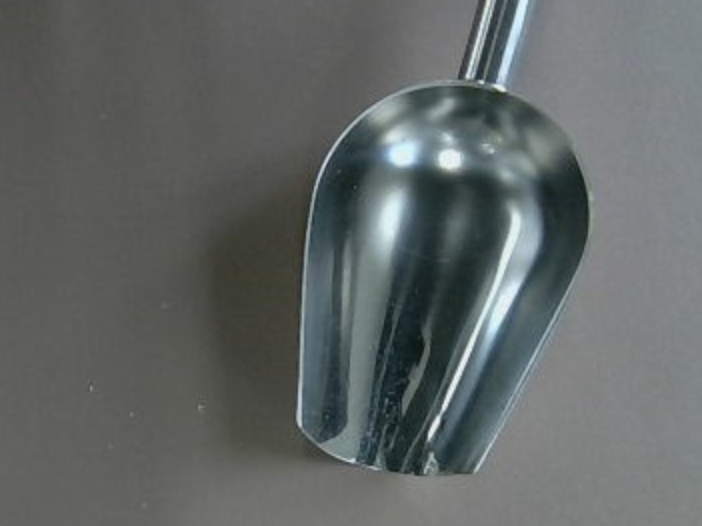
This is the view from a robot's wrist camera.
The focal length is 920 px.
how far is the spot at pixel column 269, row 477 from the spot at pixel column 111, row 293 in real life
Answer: 3.8 in
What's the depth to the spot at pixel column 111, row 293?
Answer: 14.1 in
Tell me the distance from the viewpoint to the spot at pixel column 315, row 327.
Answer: 13.3 in
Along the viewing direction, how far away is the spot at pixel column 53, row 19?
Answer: 14.3 in
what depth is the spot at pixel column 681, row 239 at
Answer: 14.6 in
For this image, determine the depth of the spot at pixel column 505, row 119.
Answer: 13.0 in
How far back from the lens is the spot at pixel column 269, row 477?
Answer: 14.2 in
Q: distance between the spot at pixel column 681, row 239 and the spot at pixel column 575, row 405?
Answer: 3.0 in
